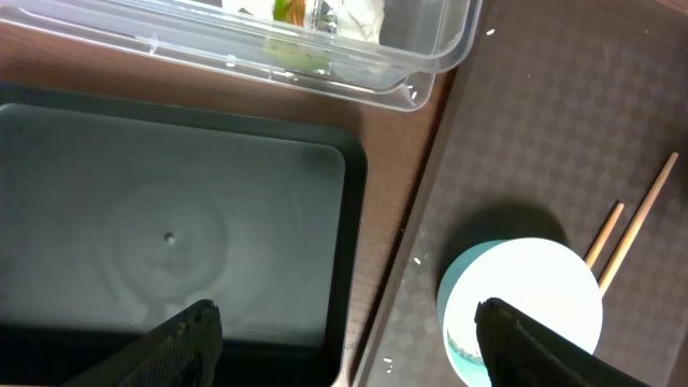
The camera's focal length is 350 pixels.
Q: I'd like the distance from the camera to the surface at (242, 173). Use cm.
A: approximately 26.1 centimeters
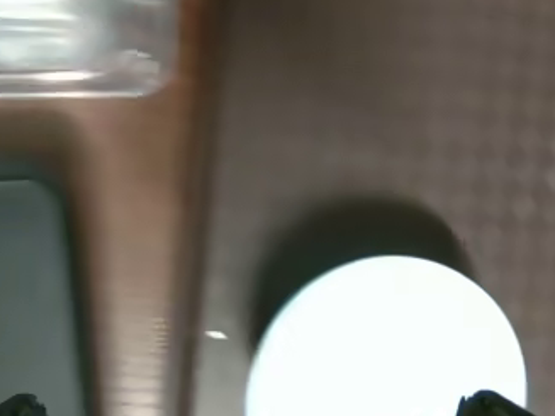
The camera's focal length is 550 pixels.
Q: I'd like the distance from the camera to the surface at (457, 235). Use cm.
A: approximately 28.9 centimeters
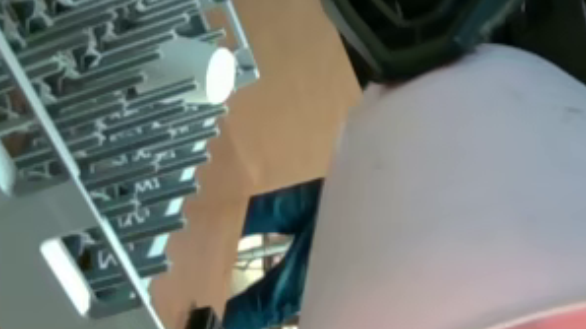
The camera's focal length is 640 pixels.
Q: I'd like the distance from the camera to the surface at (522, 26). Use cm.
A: approximately 18.4 centimeters
